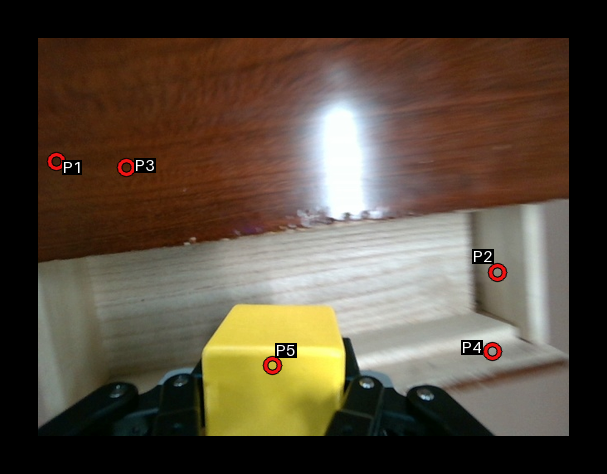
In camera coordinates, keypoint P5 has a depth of five inches.
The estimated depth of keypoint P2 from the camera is ten inches.
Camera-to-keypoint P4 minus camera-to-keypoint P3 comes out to three inches.
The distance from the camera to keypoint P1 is six inches.
